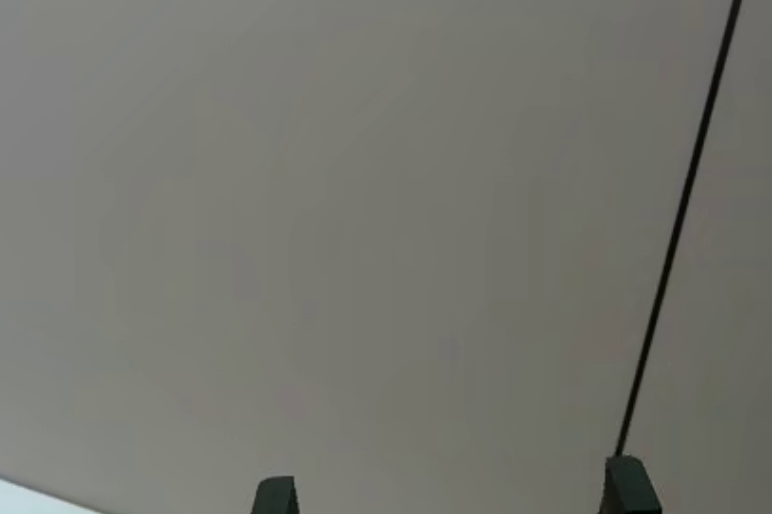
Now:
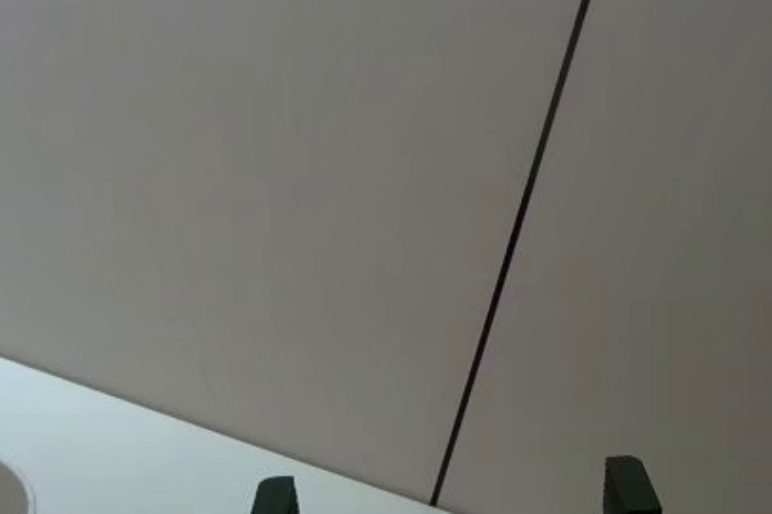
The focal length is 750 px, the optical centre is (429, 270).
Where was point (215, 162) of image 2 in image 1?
[334, 329]
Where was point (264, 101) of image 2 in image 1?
[385, 265]
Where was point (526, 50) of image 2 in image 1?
[670, 197]
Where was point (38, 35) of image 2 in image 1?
[151, 212]
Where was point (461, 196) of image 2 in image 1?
[606, 354]
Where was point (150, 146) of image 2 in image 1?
[266, 317]
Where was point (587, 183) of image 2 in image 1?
[749, 333]
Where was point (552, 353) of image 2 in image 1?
out of view
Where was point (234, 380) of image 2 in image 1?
out of view
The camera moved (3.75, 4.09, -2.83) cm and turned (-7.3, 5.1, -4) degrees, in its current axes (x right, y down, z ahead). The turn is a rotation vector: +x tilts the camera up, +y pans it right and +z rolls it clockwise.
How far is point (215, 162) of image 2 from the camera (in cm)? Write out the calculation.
In image 1: (334, 329)
Lens distortion: small
Without the rotation = (334, 329) rotated by (7.3, -5.1, 4) degrees = (265, 224)
Shift in y = 224 − 162 = 62 px
Pixels from centre = 224 − 270 = -46 px
Depth = (focal length × move down − pixels from centre × move ahead) / shift = (750 × 4.09 − (-46) × (-2.83)) / 62 = (3067.5 − 130.18) / 62 = 2937.32 / 62 = 47.4 cm
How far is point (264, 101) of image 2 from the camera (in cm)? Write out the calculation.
In image 1: (385, 265)
Lens distortion: small
Without the rotation = (385, 265) rotated by (7.3, -5.1, 4) degrees = (321, 163)
Shift in y = 163 − 101 = 62 px
Pixels from centre = 163 − 270 = -107 px
Depth = (focal length × move down − pixels from centre × move ahead) / shift = (750 × 4.09 − (-107) × (-2.83)) / 62 = (3067.5 − 302.81) / 62 = 2764.69 / 62 = 44.6 cm
